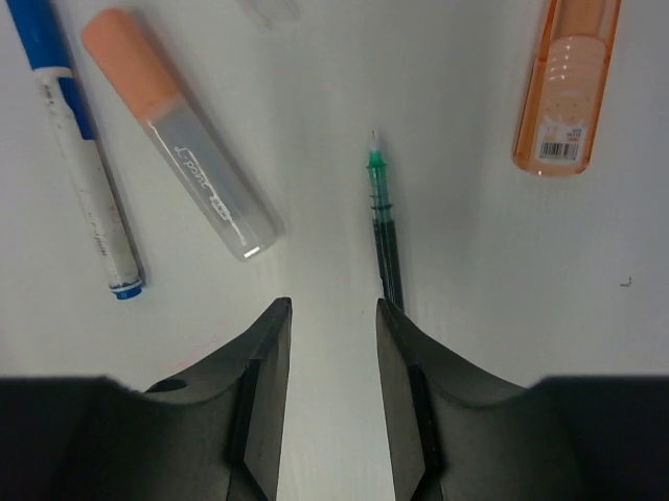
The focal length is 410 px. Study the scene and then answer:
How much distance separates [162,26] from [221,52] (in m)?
0.028

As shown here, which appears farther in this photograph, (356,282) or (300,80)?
(356,282)

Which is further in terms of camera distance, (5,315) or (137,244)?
(5,315)

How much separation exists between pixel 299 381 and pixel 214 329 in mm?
55

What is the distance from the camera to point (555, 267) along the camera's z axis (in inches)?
7.12

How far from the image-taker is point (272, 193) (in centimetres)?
19.2

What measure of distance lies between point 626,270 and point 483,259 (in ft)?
0.199

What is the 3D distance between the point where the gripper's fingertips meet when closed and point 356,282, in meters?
0.052

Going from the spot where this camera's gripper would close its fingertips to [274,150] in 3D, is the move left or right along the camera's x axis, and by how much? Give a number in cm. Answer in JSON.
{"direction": "left", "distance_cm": 2.7}

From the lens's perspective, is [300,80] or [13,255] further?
[13,255]

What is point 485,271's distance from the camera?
0.187 m

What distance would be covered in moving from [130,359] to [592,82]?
10.48 inches

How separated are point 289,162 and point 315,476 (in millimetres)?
188

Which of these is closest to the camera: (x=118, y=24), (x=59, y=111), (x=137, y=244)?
(x=118, y=24)

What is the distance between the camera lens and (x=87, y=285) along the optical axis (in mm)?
229

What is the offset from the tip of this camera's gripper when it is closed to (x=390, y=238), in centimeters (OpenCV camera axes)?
(2.5, -2.7, 3.6)

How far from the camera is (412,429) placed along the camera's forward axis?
0.077m

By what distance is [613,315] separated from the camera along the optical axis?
0.184 m

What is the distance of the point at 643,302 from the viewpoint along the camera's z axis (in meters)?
0.179

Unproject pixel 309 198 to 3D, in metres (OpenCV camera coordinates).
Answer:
(-0.013, -0.026, 0.190)

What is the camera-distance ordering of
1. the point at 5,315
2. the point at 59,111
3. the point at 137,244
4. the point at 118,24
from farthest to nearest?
the point at 5,315
the point at 137,244
the point at 59,111
the point at 118,24

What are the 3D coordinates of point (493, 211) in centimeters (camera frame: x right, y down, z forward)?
(6.8, -1.9, 17.8)

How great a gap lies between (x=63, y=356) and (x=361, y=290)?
19.4cm

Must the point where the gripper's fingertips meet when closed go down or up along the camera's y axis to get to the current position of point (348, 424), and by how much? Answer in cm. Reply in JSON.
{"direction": "down", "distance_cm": 7.6}

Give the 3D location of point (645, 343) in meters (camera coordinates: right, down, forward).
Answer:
(0.140, 0.041, 0.185)

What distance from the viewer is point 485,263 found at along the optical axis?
0.186 metres

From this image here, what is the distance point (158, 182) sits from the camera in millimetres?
201
